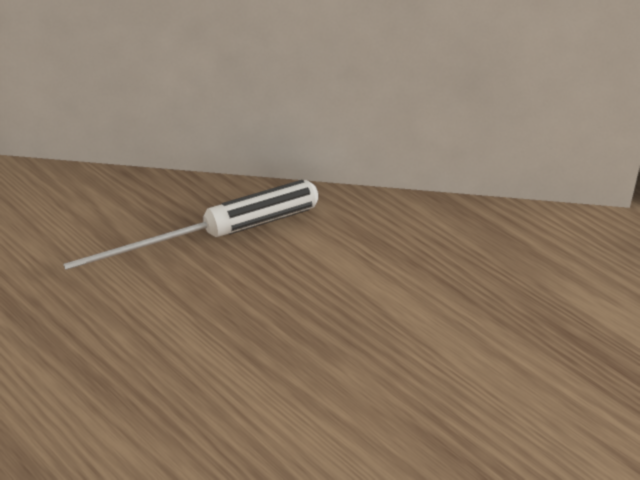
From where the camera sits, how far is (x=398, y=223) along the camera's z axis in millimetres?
530

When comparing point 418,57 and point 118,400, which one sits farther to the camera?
point 418,57

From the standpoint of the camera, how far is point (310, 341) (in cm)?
46.7

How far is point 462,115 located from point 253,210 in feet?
0.369

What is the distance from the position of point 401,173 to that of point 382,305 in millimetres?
91

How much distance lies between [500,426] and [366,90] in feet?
0.592

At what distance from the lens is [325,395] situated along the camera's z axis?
0.442 metres

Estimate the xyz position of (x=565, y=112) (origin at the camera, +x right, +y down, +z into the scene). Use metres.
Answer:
(0.118, -0.061, 0.510)

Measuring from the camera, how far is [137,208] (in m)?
0.539

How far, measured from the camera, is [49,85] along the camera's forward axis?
1.779 feet

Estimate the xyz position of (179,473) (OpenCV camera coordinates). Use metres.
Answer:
(-0.055, 0.091, 0.411)

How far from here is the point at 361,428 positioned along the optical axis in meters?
0.429

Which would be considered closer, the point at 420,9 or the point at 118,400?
the point at 118,400

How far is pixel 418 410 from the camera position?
1.430 ft

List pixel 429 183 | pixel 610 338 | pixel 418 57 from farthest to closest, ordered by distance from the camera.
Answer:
pixel 429 183 > pixel 418 57 > pixel 610 338

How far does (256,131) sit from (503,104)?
0.125m

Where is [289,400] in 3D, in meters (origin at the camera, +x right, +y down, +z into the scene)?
(-0.013, 0.067, 0.440)

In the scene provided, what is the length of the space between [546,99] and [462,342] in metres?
0.128

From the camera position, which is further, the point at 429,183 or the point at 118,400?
the point at 429,183

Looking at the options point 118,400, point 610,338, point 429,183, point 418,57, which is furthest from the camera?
point 429,183

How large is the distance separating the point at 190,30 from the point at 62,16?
0.064 metres

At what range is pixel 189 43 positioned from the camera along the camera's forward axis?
515 millimetres

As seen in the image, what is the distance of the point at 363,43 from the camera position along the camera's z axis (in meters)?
0.502
